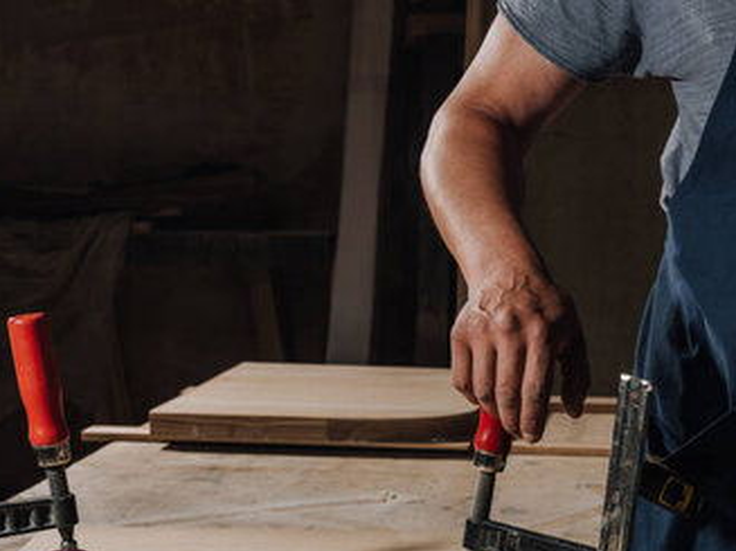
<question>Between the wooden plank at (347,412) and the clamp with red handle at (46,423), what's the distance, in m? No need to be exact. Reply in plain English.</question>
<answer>About 0.6 m.</answer>
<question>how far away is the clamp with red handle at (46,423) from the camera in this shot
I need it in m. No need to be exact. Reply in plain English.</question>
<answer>It's 1.6 m away.</answer>
